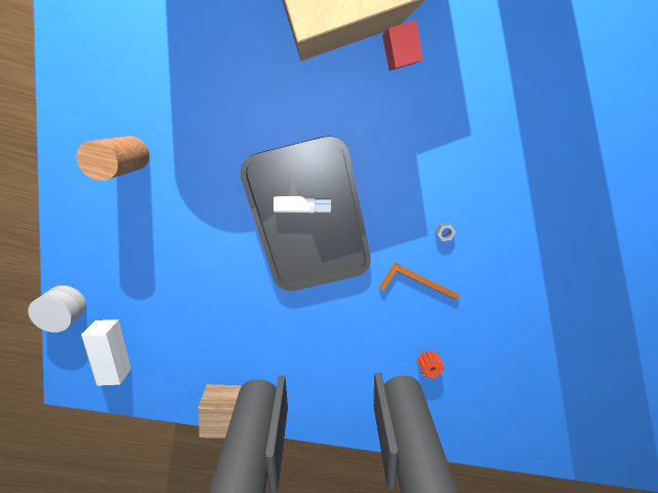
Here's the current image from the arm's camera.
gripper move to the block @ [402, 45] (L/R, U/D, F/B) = Right 61mm, up 109mm and forward 245mm
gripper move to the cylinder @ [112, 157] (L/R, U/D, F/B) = Left 159mm, up 30mm and forward 204mm
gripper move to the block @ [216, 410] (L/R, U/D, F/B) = Left 118mm, down 239mm and forward 222mm
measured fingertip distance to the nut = 289mm
